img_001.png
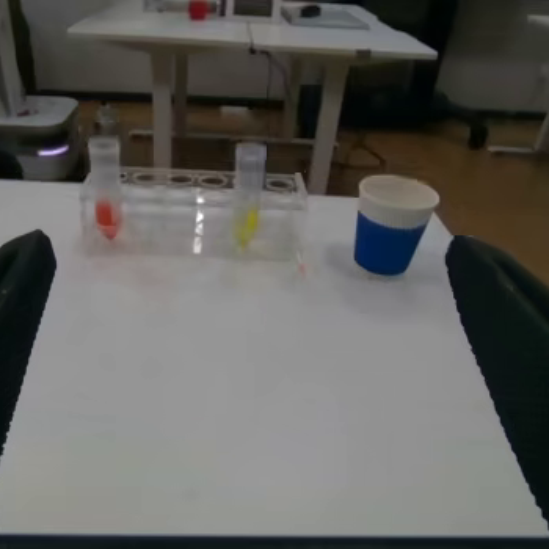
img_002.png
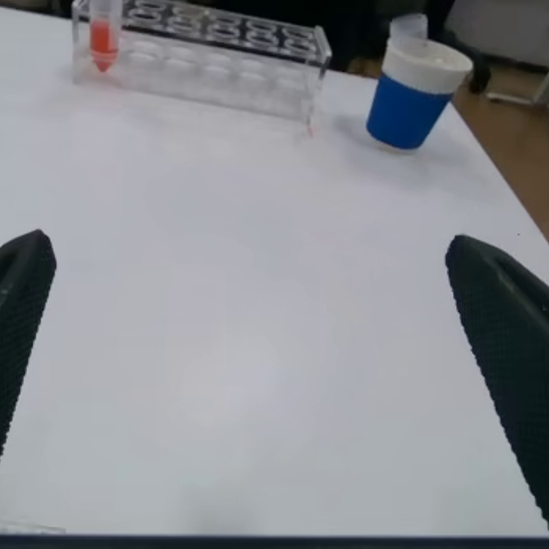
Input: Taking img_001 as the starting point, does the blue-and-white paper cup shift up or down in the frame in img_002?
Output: up
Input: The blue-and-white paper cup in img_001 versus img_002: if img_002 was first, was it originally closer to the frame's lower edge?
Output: no
